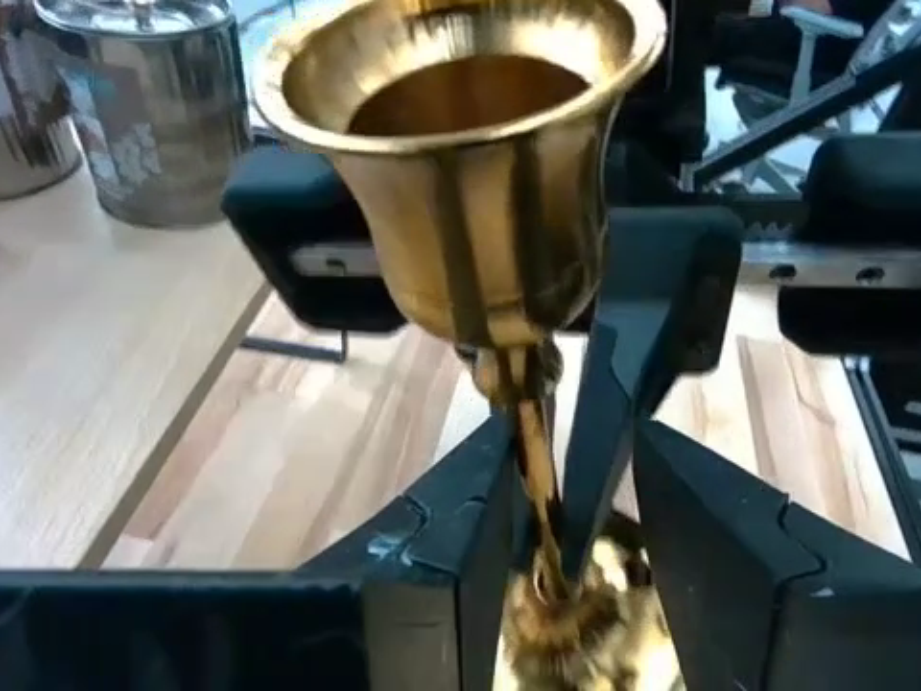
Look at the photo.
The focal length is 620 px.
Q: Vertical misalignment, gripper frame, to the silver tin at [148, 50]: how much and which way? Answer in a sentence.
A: The tool-frame vertical offset from the gripper line to the silver tin at [148, 50] comes out to 8.5 cm up.
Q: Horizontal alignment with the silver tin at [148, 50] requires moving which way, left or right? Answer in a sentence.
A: Compared with the jaws, the silver tin at [148, 50] is off to the left.
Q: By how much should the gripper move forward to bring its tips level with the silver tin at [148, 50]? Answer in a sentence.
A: The forward distance from the fingertips along the tool axis to the silver tin at [148, 50] is 17.9 cm.
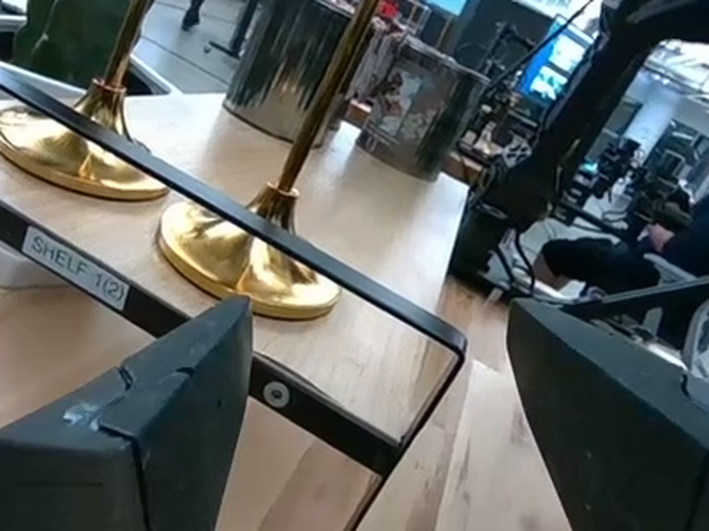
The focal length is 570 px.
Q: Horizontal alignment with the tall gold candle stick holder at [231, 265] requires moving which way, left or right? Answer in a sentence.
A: Compared with the jaws, the tall gold candle stick holder at [231, 265] is off to the left.
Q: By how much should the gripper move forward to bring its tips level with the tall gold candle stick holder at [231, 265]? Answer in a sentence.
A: The forward distance from the fingertips along the tool axis to the tall gold candle stick holder at [231, 265] is 7.3 cm.
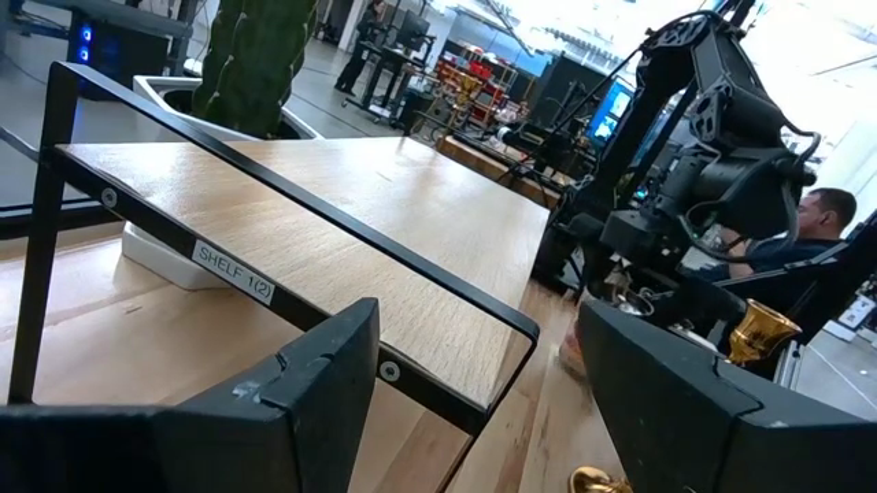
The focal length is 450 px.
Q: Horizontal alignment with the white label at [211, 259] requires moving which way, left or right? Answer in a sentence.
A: Compared with the jaws, the white label at [211, 259] is off to the left.
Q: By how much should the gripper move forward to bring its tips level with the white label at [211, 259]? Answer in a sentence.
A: The forward distance from the fingertips along the tool axis to the white label at [211, 259] is 6.0 cm.
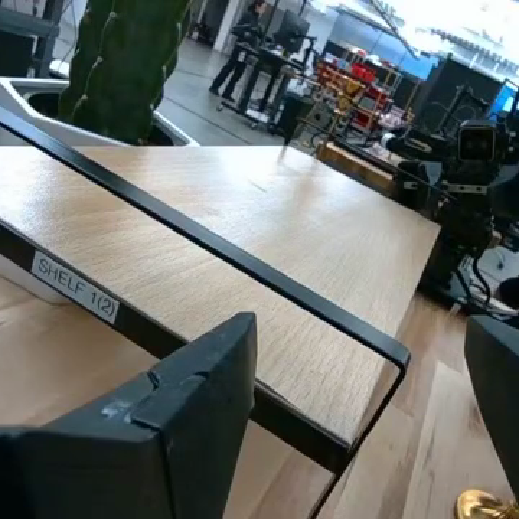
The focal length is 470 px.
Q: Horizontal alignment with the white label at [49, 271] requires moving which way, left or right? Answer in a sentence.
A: Compared with the jaws, the white label at [49, 271] is off to the left.
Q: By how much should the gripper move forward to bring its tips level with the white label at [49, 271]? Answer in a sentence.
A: The forward distance from the fingertips along the tool axis to the white label at [49, 271] is 5.8 cm.
